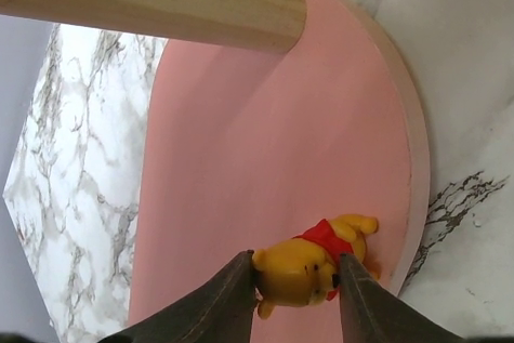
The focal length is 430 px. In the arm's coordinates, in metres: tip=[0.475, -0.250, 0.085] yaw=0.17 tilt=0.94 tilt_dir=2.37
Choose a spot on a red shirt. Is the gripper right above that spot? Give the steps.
Red shirt: pixel (323, 235)
Where the gripper would land: (296, 261)
Error right in the picture: about 0.005 m
Error up in the picture: about 0.009 m
Picture right, in the arm's axes = (cos(yaw), sin(yaw)) = (cos(0.17), sin(0.17)) = (0.986, 0.169)
Picture up, in the arm's axes = (-sin(yaw), cos(yaw)) = (-0.169, 0.986)
Move = error right * picture right + error up * picture up = 0.005 * (0.986, 0.169) + 0.009 * (-0.169, 0.986) = (0.003, 0.010) m
New position = tip + move = (0.475, -0.250) + (0.003, 0.010) = (0.478, -0.240) m
Distance to move = sqrt(0.003^2 + 0.010^2) = 0.010 m
Lined up (within 0.02 m)? 0.010 < 0.02, so yes
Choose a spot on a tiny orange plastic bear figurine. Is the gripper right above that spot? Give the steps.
Tiny orange plastic bear figurine: pixel (298, 268)
Where the gripper would land: (296, 261)
Error right in the picture: about 0.008 m
Error up in the picture: about 0.002 m
Picture right, in the arm's axes = (cos(yaw), sin(yaw)) = (cos(0.17), sin(0.17)) = (0.986, 0.169)
Picture up, in the arm's axes = (-sin(yaw), cos(yaw)) = (-0.169, 0.986)
Move = error right * picture right + error up * picture up = 0.008 * (0.986, 0.169) + 0.002 * (-0.169, 0.986) = (0.008, 0.003) m
New position = tip + move = (0.475, -0.250) + (0.008, 0.003) = (0.483, -0.247) m
Distance to move = sqrt(0.008^2 + 0.003^2) = 0.009 m
Lined up (within 0.02 m)? 0.009 < 0.02, so yes
